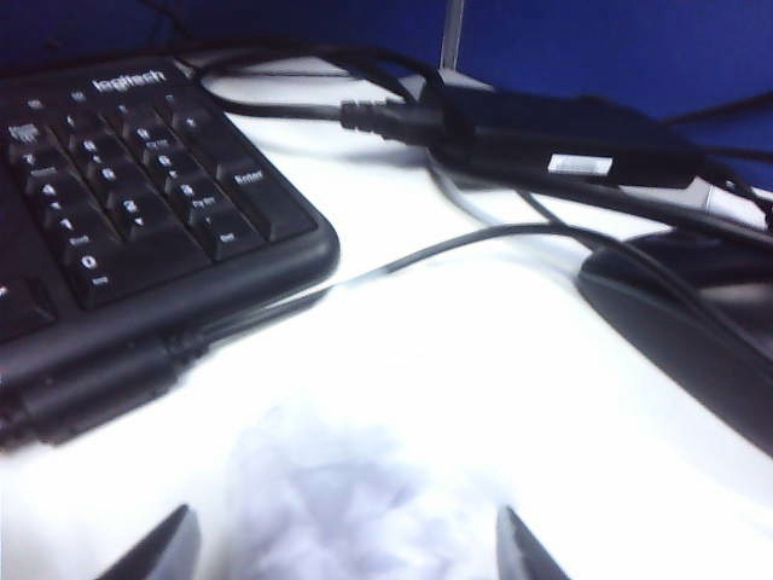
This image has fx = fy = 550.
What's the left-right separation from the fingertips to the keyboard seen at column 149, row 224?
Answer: My estimate is 2.8 in left.
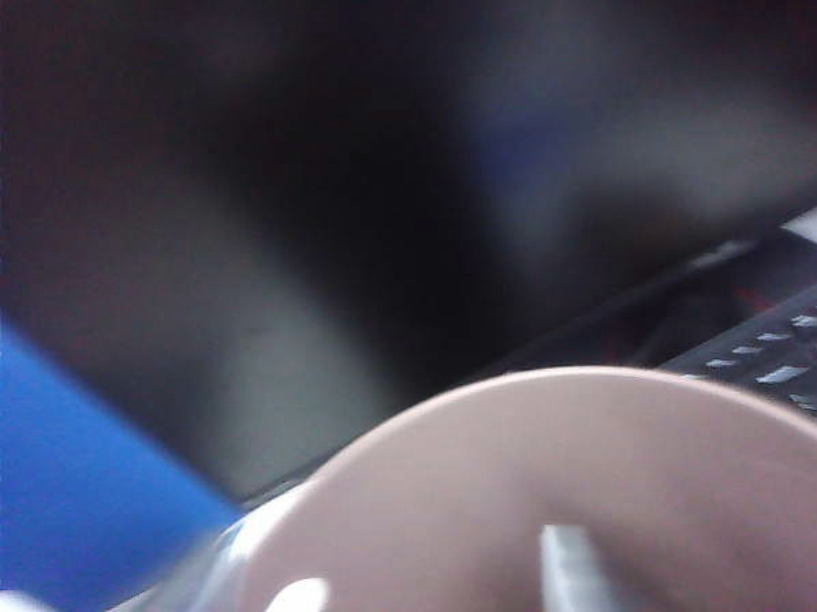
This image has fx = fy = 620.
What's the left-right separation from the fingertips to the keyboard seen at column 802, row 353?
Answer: My estimate is 9.3 in right.
